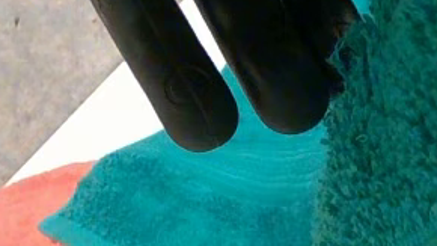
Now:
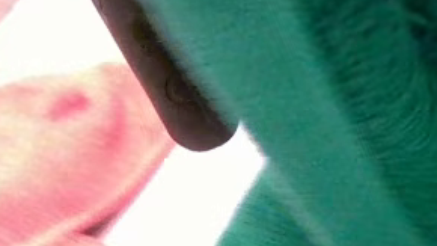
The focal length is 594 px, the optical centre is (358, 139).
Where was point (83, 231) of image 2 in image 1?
out of view
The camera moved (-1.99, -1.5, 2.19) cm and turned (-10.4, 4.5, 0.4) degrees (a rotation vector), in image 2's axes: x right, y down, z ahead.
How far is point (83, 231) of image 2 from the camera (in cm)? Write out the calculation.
Same point in image 1: out of view, so can't triangulate
Depth ~ 27.8 cm
